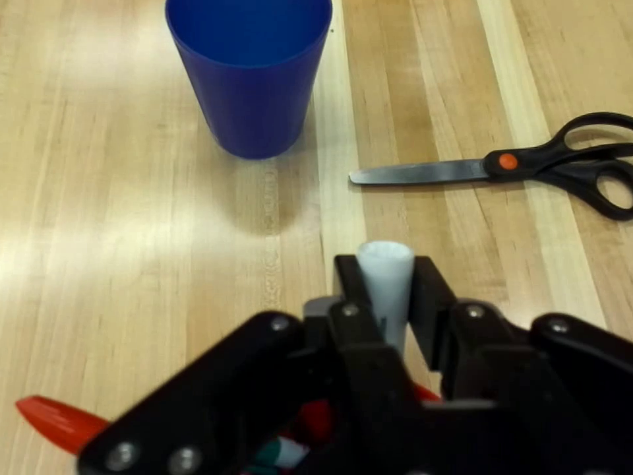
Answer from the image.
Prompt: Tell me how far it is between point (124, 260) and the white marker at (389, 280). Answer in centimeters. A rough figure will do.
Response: Estimated: 19 cm.

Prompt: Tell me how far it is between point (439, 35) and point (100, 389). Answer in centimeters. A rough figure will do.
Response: Estimated: 34 cm.

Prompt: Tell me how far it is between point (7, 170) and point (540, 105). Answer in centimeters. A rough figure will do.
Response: Estimated: 37 cm.

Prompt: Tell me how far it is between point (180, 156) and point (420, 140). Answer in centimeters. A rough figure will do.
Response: Estimated: 16 cm.

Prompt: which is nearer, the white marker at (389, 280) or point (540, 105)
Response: The white marker at (389, 280) is nearer the lens.

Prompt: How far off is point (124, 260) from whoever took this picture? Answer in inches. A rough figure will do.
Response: The depth is 11 in.

